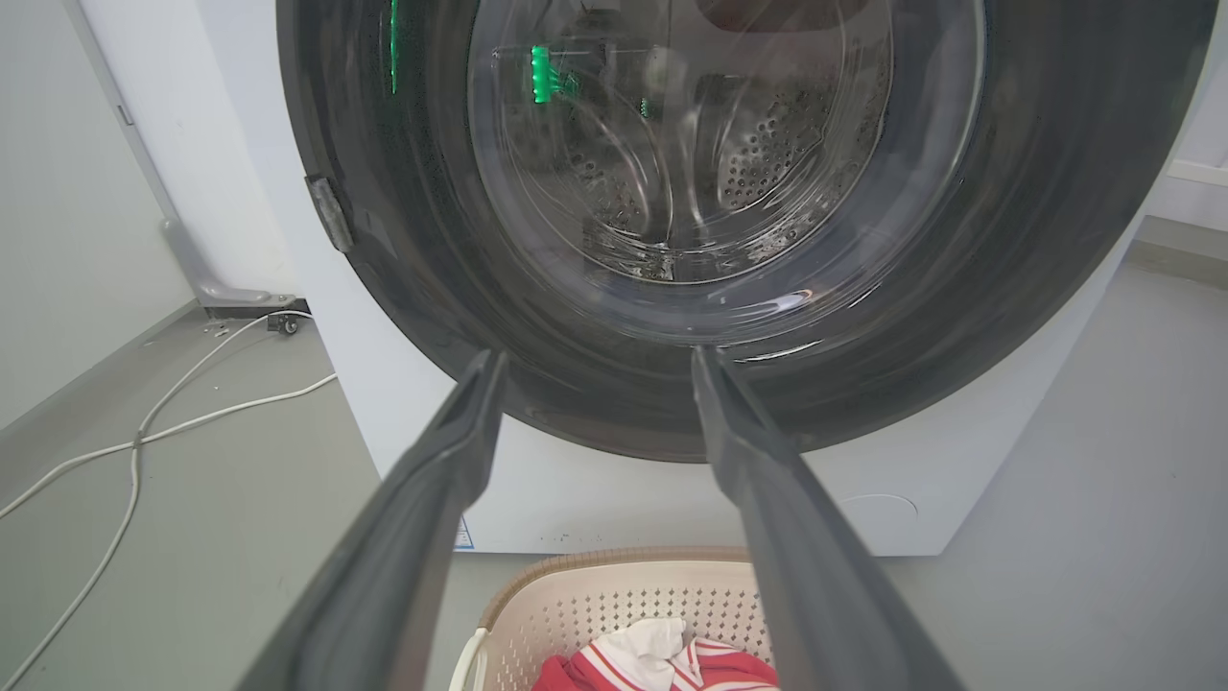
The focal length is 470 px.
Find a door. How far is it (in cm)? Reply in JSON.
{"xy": [596, 354], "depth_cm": 35.7}
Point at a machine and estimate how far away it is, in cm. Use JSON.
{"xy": [615, 503], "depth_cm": 48.2}
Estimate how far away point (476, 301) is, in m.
0.332
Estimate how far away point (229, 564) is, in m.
0.584
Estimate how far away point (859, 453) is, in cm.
43.3
